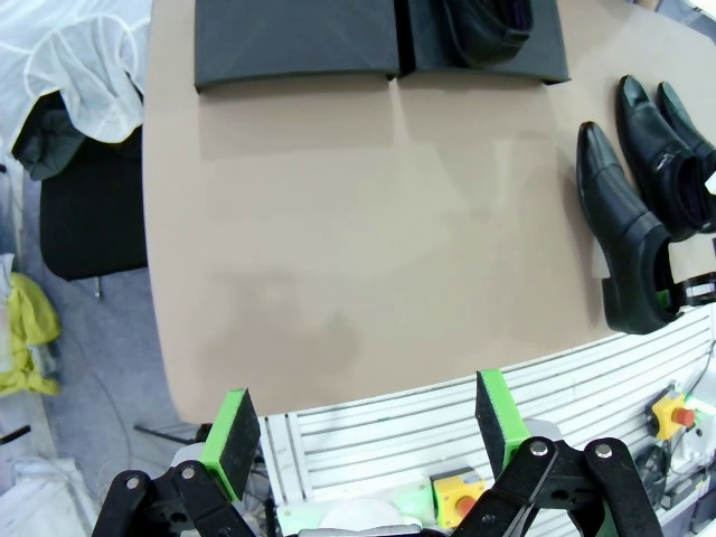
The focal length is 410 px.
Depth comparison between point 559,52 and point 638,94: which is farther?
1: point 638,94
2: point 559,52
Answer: 1
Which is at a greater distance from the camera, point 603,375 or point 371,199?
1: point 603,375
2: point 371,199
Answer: 1
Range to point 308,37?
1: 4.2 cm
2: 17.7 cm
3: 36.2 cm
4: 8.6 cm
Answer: 3
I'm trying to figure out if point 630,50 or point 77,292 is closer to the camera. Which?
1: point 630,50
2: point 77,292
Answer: 1
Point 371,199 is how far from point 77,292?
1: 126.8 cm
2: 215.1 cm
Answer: 1
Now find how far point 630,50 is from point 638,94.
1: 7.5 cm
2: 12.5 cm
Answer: 2
